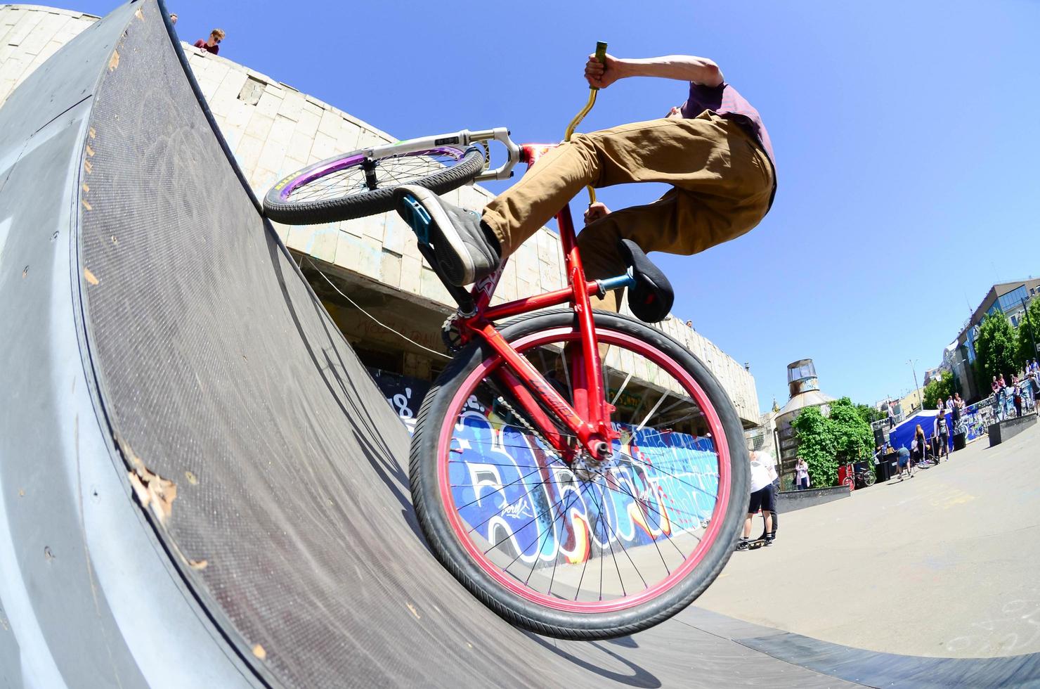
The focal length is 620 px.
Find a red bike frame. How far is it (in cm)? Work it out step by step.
Location: (580, 365)
Edges: (520, 147), (573, 459)
Span in pixels = sqrt((573 - 520)^2 + (459 - 147)^2) = 316 px
True span: about 72.0 cm
Depth = focal length * true span / span in pixels = 620 * 72.0 / 316 = 141.3 cm
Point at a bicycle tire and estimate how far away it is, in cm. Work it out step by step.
Location: (515, 602)
Edges: (412, 439), (736, 536)
Span in pixels = sqrt((736 - 412)^2 + (536 - 439)^2) = 338 px
True span: about 70.1 cm
Depth = focal length * true span / span in pixels = 620 * 70.1 / 338 = 128.6 cm
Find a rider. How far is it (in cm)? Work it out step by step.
Location: (618, 155)
Edges: (433, 246), (764, 133)
Span in pixels = sqrt((764 - 433)^2 + (246 - 133)^2) = 350 px
True span: about 83.9 cm
Depth = focal length * true span / span in pixels = 620 * 83.9 / 350 = 148.6 cm
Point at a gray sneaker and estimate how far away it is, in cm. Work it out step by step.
Location: (454, 236)
Edges: (405, 184), (488, 274)
Span in pixels = sqrt((488 - 405)^2 + (274 - 184)^2) = 122 px
True span: about 25.3 cm
Depth = focal length * true span / span in pixels = 620 * 25.3 / 122 = 128.6 cm
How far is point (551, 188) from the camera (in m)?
1.383
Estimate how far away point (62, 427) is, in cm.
59.5
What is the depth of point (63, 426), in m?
0.596
